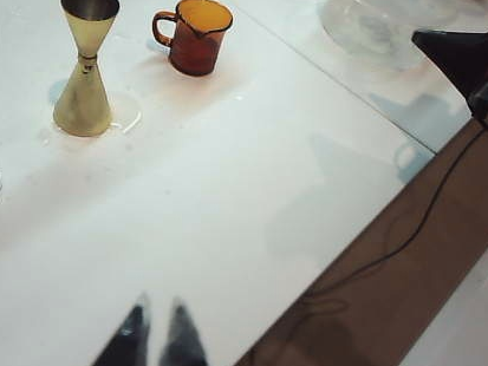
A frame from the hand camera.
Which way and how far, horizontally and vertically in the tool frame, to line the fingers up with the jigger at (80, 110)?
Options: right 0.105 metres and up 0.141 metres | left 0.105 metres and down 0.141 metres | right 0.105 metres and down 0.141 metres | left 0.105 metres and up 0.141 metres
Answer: left 0.105 metres and down 0.141 metres
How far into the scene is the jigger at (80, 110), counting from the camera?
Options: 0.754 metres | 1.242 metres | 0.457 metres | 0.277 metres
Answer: 0.457 metres
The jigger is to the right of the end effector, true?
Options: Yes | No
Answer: No
